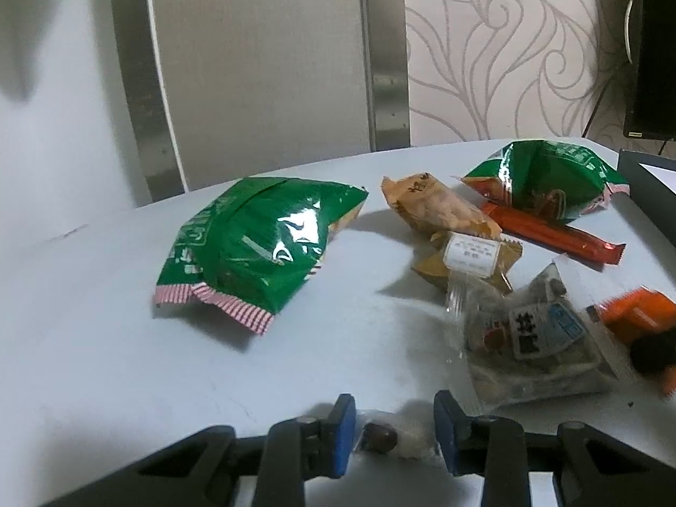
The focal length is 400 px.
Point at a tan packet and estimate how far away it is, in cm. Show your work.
Pixel: (428, 205)
Endpoints: (423, 233), (453, 191)
Size in pixels = √((453 - 423)² + (233 - 191)²) = 52 px
Physical size ≈ 3.7 cm
Distance = focal length × physical size / size in pixels = 400 × 3.7 / 52 = 28.5 cm
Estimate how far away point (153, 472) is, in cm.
7.2
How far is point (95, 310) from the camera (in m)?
0.241
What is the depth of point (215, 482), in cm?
7.2
